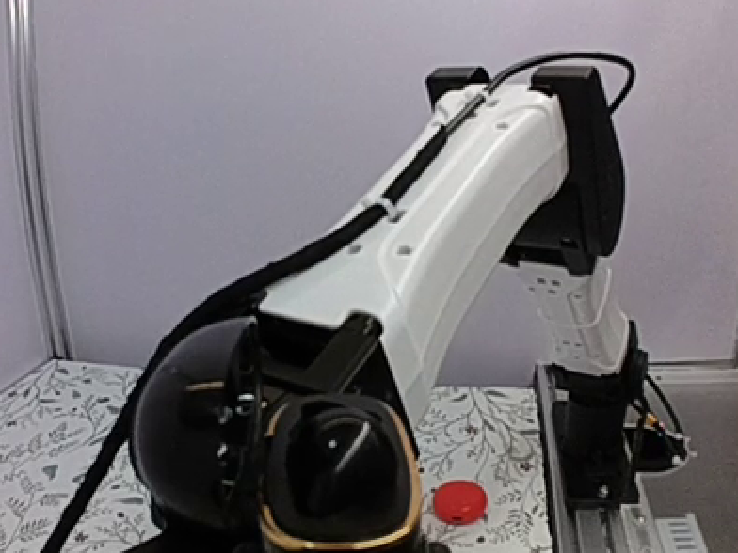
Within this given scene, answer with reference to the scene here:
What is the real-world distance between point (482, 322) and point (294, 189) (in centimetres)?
30.1

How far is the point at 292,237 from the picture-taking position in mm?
843

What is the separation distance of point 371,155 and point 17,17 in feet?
1.882

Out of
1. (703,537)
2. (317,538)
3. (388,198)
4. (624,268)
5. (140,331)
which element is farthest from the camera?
(140,331)

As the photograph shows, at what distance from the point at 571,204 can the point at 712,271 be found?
53.9 cm

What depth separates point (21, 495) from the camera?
1.840 feet

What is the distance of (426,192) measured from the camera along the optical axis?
0.814 ft

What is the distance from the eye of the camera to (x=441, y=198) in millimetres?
243

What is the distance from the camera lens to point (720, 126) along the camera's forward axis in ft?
2.315

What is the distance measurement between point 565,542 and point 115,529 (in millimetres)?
394

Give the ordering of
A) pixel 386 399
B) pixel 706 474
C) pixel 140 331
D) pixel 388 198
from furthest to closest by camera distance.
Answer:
pixel 140 331 → pixel 706 474 → pixel 388 198 → pixel 386 399

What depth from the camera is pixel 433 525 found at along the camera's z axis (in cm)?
53.2

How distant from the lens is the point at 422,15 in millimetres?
733

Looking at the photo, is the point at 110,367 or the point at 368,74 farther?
the point at 110,367

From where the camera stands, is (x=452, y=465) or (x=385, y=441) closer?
(x=385, y=441)

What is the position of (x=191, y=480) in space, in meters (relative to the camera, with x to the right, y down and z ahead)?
(-0.050, 0.059, 0.173)

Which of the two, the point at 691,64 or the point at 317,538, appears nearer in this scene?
the point at 317,538

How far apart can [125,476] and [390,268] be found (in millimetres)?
508

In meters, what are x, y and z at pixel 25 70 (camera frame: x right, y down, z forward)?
(-0.511, -0.304, 0.827)

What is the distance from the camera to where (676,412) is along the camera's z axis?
680 millimetres

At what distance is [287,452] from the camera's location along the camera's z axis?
0.081 meters

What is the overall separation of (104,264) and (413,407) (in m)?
0.814

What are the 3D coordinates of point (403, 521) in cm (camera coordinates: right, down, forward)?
(0.5, 3.1, 7.6)
